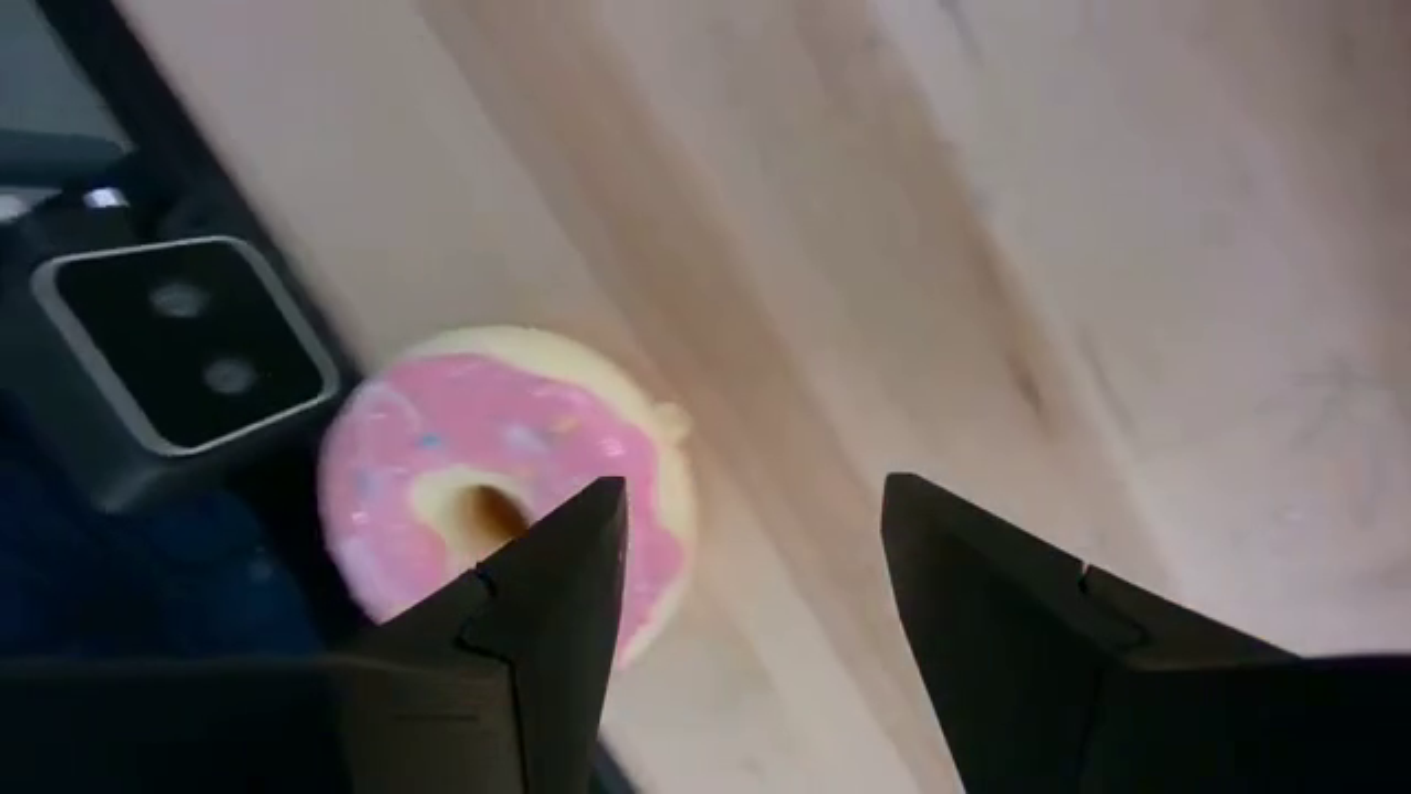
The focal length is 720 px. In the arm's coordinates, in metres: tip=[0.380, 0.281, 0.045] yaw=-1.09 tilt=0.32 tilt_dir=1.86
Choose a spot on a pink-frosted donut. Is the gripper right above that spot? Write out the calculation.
Pink-frosted donut: pixel (497, 519)
Where the gripper would land: (820, 422)
Gap right in the picture ~ -0.050 m
Gap up in the picture ~ -0.010 m
Picture right, in the arm's axes = (cos(yaw), sin(yaw)) = (cos(-1.09), sin(-1.09)) = (0.462, -0.887)
Picture up, in the arm's axes = (-sin(yaw), cos(yaw)) = (0.887, 0.462)
Move = gap right * picture right + gap up * picture up = -0.050 * (0.462, -0.887) + (-0.010) * (0.887, 0.462) = (-0.032, 0.040) m
Goal = tip + move = (0.380, 0.281) + (-0.032, 0.040) = (0.348, 0.321) m
Length of the move = sqrt((-0.032)**2 + 0.040**2) = 0.051 m
Lined up (within 0.02 m)? 0.051 >= 0.02, so no
